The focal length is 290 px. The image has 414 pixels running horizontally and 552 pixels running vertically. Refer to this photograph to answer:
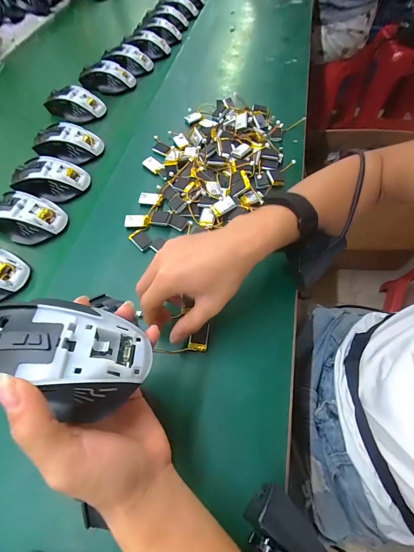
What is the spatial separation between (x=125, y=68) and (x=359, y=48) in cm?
122.7

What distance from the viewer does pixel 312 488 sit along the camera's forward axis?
370 mm

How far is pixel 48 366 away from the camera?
166 mm

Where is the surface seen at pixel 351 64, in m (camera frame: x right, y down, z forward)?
(0.671, -0.984, 1.329)

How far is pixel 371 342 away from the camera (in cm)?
36.8

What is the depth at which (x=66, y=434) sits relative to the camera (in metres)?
0.156

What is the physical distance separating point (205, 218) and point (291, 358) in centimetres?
21.5

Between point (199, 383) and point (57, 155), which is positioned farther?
point (57, 155)

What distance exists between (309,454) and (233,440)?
0.156 m

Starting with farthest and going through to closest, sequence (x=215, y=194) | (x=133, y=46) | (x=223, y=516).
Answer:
(x=133, y=46) > (x=215, y=194) > (x=223, y=516)

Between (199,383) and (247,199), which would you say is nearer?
(199,383)

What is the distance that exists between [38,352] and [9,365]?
1.7 cm

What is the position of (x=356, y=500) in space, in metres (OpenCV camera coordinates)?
(0.188, 0.283, 0.360)

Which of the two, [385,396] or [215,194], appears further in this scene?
[215,194]

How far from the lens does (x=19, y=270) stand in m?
0.365

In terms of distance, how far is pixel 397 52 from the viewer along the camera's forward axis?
1.292 meters

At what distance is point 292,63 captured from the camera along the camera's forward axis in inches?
26.11

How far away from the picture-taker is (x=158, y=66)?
0.665 m

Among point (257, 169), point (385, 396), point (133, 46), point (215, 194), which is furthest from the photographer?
point (133, 46)

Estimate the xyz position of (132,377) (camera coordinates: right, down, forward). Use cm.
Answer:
(-5.1, 6.9, 19.5)

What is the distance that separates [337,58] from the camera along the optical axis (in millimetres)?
1312

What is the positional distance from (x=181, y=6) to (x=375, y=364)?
1.023 metres

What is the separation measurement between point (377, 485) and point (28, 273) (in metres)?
0.498
